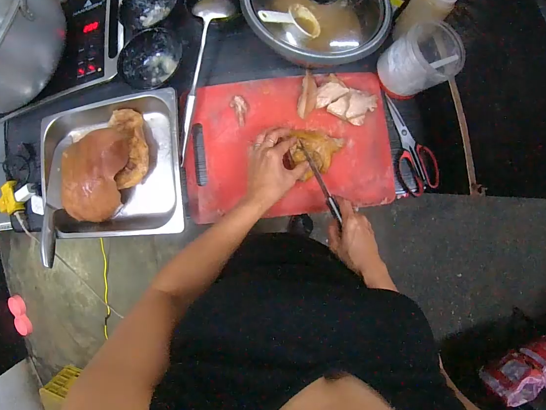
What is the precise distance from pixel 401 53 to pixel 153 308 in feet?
1.667

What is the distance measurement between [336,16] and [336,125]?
0.271m

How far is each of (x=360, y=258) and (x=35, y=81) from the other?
0.706m

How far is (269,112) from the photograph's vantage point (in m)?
0.550

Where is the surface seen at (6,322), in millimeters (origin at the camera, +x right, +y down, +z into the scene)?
(-1770, 827, 1327)

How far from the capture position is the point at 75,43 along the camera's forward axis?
48.2 centimetres

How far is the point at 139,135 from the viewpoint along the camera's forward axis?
0.528 m

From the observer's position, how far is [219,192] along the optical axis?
554 millimetres

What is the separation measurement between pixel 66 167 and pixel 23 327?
1718 millimetres

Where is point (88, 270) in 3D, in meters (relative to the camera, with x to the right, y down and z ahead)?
(-0.938, 0.345, 1.325)

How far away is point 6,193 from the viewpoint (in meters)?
0.511

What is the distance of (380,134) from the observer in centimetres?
55.0

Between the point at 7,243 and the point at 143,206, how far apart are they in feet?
5.243

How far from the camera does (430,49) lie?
0.471 metres

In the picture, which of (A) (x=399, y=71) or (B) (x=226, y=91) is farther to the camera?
(B) (x=226, y=91)

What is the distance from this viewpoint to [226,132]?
1.813ft

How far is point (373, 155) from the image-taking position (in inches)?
21.65

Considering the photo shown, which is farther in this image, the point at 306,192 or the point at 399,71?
the point at 306,192

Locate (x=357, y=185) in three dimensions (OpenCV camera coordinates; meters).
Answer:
(0.158, -0.036, 0.553)

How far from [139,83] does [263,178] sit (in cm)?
33.6
